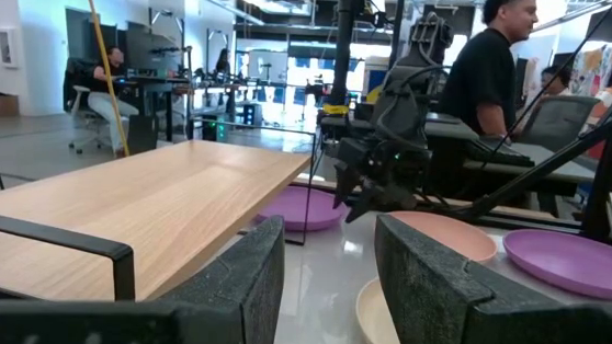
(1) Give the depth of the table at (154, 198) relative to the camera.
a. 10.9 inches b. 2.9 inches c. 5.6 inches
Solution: a
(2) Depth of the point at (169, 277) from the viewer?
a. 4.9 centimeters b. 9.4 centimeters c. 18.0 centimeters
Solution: c
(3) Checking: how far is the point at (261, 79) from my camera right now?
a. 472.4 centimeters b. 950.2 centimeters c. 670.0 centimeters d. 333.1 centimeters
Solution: a
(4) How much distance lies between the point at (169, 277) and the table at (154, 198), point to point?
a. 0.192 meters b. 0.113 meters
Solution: b
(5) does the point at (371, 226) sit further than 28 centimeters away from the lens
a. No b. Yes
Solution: b
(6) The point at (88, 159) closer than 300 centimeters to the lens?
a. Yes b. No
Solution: b
